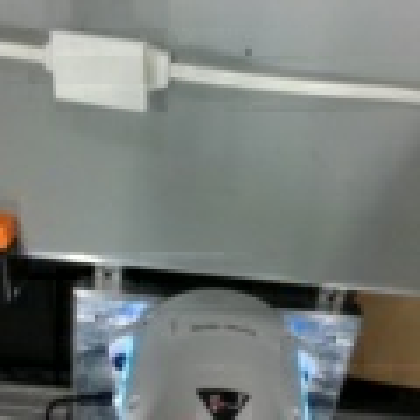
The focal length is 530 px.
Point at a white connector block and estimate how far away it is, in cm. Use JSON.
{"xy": [113, 75], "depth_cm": 23.8}
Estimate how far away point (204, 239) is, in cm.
30.8
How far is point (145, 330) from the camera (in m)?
0.447
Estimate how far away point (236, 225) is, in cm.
30.3
